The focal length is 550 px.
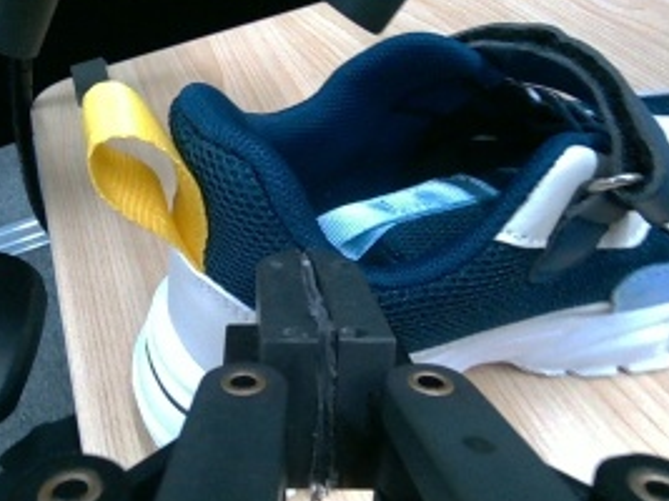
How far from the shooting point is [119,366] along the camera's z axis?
184 mm

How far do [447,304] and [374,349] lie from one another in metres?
0.066

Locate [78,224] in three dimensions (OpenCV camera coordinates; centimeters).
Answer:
(-11.3, -1.2, 22.8)

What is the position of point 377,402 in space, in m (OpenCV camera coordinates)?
(0.006, 0.022, 0.079)

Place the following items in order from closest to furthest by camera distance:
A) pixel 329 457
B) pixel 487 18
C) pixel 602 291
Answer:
pixel 329 457 < pixel 602 291 < pixel 487 18

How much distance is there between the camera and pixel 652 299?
17.0cm

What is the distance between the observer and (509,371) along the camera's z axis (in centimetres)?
18.4

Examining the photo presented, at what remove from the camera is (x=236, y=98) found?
28.6 centimetres

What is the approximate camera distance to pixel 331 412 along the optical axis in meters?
0.081

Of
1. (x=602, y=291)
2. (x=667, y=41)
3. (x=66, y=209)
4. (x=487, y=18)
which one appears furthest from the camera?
(x=487, y=18)

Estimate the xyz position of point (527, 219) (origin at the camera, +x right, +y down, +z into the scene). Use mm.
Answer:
(46, -8, 141)

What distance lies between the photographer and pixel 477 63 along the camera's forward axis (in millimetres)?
172

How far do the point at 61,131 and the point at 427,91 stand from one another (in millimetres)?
199

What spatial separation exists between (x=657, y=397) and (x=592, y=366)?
2.0 centimetres

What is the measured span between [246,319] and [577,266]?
89 mm

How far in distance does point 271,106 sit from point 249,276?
178 mm

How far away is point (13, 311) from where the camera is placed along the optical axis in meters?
0.224

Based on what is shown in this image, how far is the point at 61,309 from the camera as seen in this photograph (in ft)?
0.658

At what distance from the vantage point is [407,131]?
18.2 centimetres

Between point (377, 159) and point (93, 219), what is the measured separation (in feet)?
0.426

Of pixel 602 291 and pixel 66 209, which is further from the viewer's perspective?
pixel 66 209

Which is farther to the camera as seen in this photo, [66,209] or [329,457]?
[66,209]

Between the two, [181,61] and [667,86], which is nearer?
[667,86]
